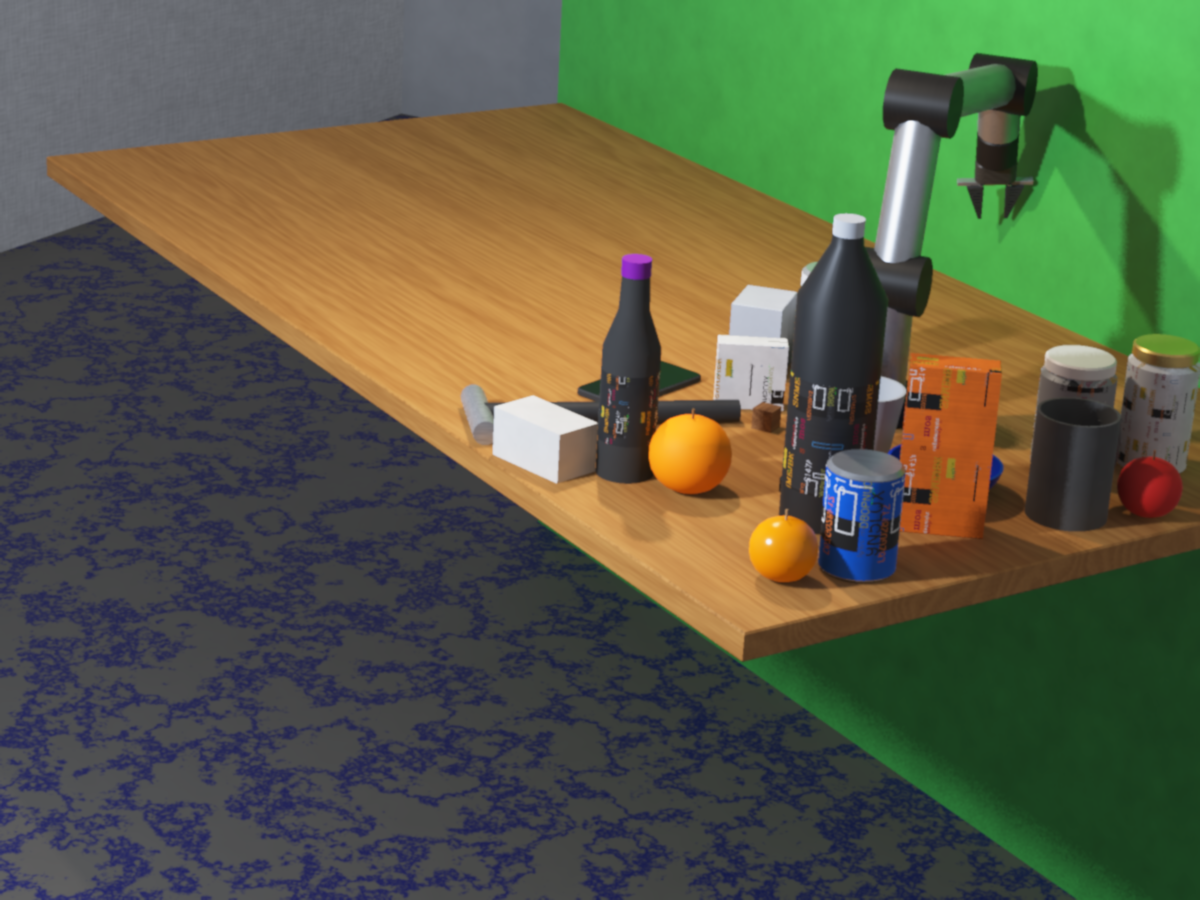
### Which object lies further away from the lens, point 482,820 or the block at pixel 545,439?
point 482,820

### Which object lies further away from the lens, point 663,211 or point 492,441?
point 663,211

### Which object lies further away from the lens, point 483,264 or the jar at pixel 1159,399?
point 483,264

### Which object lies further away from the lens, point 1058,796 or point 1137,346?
point 1058,796

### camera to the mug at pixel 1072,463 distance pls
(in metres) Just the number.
2.51

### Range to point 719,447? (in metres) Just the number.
2.54

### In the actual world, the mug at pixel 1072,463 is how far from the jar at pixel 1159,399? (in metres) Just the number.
0.19

